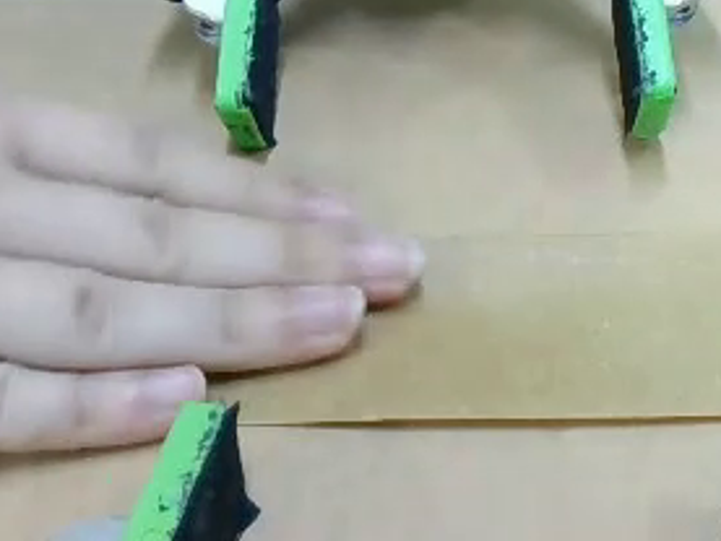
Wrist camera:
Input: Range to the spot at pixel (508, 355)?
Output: Approximately 17.4 cm
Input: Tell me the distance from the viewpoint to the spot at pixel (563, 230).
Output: Approximately 19.5 cm
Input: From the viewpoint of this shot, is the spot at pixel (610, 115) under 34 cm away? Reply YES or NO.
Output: YES
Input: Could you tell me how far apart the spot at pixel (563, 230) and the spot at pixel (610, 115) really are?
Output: Approximately 4.2 cm
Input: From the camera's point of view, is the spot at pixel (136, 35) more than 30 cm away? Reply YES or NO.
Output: NO
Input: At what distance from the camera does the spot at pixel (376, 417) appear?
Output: Approximately 16.6 cm
